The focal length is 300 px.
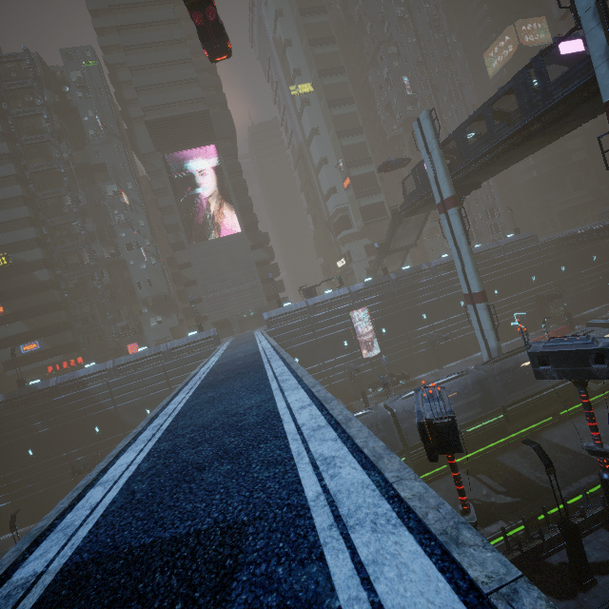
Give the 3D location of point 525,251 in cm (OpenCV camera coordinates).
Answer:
(3217, -768, 4428)

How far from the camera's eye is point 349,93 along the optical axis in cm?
5869

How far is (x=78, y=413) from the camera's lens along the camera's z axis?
33188 millimetres

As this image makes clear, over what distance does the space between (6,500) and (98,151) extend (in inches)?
1816

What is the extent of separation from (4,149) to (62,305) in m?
22.2

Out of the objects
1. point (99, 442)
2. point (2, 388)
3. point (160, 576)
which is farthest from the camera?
point (2, 388)

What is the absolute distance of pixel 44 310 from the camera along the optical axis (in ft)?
137

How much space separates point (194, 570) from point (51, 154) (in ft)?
200

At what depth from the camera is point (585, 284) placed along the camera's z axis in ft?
151

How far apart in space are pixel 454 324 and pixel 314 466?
1698 inches

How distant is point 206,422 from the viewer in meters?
7.01

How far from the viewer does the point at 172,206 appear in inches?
1957

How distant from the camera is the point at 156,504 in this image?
408 cm

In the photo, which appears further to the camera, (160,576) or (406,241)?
(406,241)

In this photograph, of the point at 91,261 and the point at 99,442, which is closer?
the point at 99,442

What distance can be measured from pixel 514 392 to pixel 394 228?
952 inches

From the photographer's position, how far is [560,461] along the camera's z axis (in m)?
20.2

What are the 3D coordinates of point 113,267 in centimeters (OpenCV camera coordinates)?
(-3062, -588, 4888)

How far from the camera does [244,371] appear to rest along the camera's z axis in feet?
40.3

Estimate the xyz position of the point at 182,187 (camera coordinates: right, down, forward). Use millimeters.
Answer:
(-26127, -24907, 65062)

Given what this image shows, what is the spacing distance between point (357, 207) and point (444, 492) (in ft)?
159

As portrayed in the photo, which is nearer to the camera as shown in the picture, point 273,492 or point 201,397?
point 273,492

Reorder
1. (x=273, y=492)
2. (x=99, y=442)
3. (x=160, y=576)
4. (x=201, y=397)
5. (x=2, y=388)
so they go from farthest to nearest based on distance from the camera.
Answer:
(x=2, y=388) > (x=99, y=442) > (x=201, y=397) > (x=273, y=492) > (x=160, y=576)
